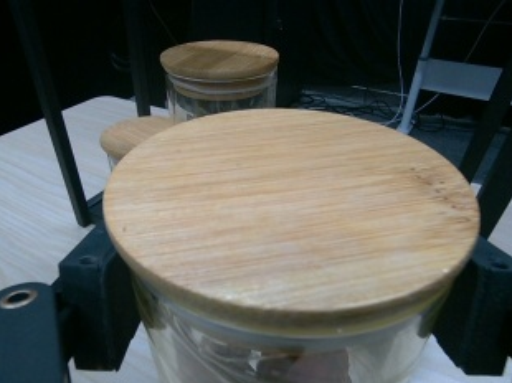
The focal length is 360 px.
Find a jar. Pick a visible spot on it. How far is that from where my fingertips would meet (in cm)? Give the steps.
Where the fingertips would meet: at (270, 218), depth ~ 11.2 cm
Jar: at (289, 248), depth ~ 5.9 cm
Ahead = object depth - fingertip depth = 5.9 - 11.2 = -5.3 cm
Right of the fingertips ~ -0.1 cm
Down from the fingertips ~ 0.2 cm
Total distance = sqrt(ahead**2 + right**2 + down**2) = sqrt((-5.3)**2 + (-0.1)**2 + 0.2**2) = 5.3 cm
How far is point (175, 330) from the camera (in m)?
0.060
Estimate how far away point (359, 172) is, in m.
0.077
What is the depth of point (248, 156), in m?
0.083
